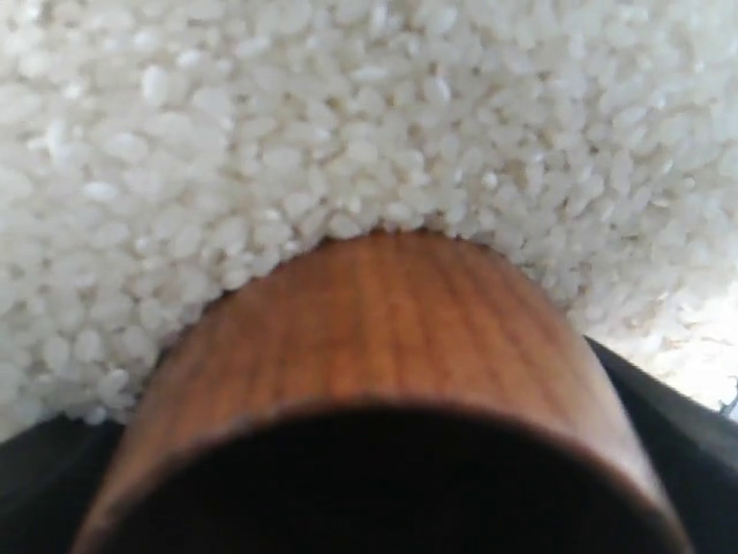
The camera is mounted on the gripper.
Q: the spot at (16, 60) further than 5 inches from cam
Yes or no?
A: No.
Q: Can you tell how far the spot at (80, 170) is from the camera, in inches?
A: 2.8 inches.
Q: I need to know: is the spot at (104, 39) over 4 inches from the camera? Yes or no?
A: No.
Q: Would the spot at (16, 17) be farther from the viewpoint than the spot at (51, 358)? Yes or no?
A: No.
